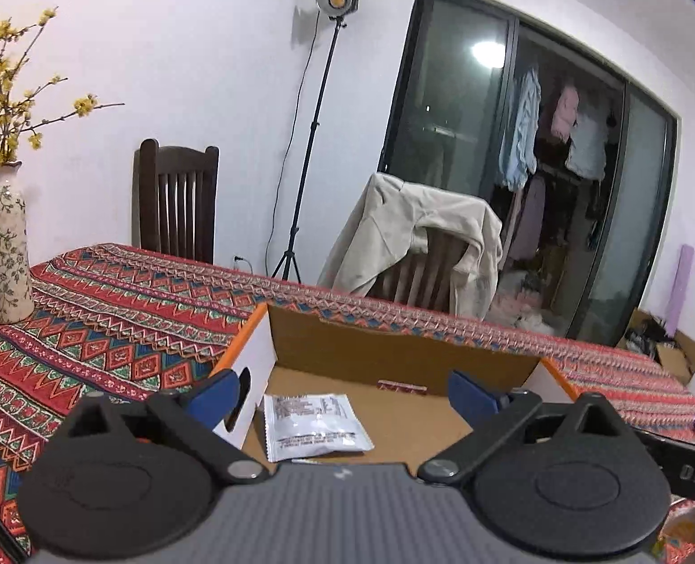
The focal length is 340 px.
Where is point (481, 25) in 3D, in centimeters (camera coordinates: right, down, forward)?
(86.1, -165.3, 155.0)

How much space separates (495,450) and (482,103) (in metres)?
2.196

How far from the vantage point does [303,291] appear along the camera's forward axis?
1.910 ft

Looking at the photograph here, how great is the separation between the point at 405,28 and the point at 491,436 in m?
2.130

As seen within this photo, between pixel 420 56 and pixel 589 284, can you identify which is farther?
pixel 589 284

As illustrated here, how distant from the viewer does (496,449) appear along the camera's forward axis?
0.214 ft

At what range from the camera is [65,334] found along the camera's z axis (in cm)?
27.9

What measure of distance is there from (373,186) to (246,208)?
628mm

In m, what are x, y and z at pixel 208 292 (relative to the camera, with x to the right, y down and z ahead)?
(-0.216, 0.016, 0.492)

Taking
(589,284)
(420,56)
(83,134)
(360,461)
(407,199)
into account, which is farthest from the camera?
(589,284)

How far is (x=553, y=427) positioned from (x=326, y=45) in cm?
190.8

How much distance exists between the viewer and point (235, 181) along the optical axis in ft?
4.082

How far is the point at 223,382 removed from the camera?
0.119 metres

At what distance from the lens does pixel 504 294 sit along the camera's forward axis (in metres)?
3.467

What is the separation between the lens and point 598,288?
2.080 metres

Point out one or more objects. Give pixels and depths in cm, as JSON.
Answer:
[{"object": "flat white foil snack packet", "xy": [314, 422], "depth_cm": 25.3}]

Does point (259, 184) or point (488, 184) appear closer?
point (259, 184)

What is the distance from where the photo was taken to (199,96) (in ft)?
2.680
